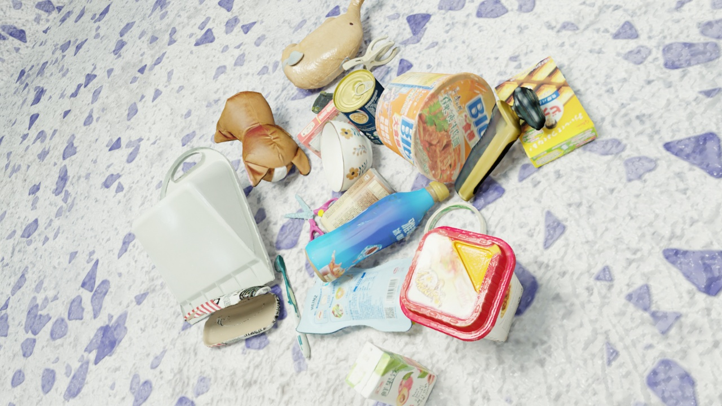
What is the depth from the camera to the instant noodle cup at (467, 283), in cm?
59.8
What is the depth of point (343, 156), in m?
0.797
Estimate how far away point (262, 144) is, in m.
0.876
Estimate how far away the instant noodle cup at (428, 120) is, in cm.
73.1
